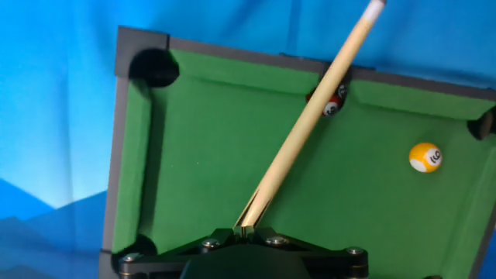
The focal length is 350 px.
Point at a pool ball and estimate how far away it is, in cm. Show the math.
Location: (426, 156)
Edges: (425, 142), (425, 172)
Size in the image = 172 − 142 = 30 px
True size ≈ 2.5 cm
Depth = focal length × true size ÷ size in the image = 350 × 2.5 ÷ 30 = 29.2 cm
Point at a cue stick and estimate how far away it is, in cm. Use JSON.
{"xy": [274, 177], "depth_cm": 28.6}
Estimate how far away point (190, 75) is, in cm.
28.3
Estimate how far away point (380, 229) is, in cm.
33.4
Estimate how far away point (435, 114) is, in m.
0.294
